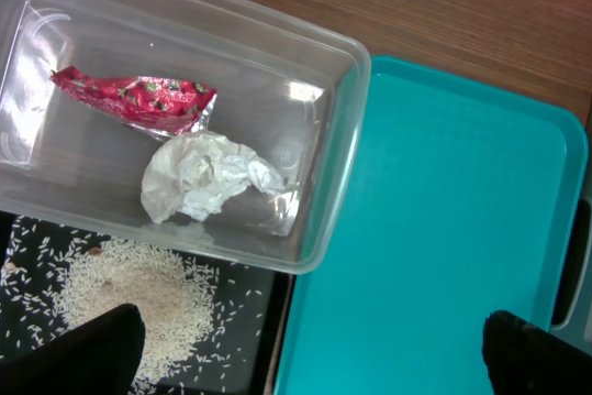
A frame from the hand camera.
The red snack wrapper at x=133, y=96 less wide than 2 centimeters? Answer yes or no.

No.

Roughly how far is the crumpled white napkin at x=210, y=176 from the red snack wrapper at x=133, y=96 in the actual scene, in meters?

0.096 meters.

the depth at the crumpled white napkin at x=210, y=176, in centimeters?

32.8 centimeters.

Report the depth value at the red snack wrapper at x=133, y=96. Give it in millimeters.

313 millimeters.

